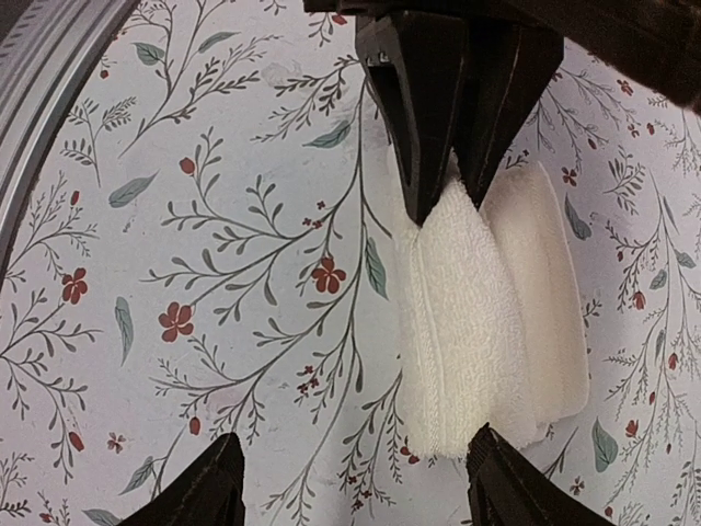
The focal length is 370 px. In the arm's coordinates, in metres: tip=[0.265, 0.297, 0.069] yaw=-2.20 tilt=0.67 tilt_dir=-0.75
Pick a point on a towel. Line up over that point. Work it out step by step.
Towel: at (460, 318)
Where the gripper would land: (342, 412)
Error right in the picture ≈ 0.036 m
Error up in the picture ≈ 0.037 m
Picture right, in the arm's axes = (cos(yaw), sin(yaw)) = (cos(-2.20), sin(-2.20)) = (-0.589, -0.808)
Picture up, in the arm's axes = (-sin(yaw), cos(yaw)) = (0.808, -0.589)
Move = error right × picture right + error up × picture up = 0.036 × (-0.589, -0.808) + 0.037 × (0.808, -0.589) = (0.009, -0.051) m
Goal = tip + move = (0.265, 0.297) + (0.009, -0.051) = (0.274, 0.246) m
Length of the move = √(0.009² + (-0.051)²) = 0.052 m
Lined up before moving (within 0.02 m)? 0.052 ≥ 0.02, so no
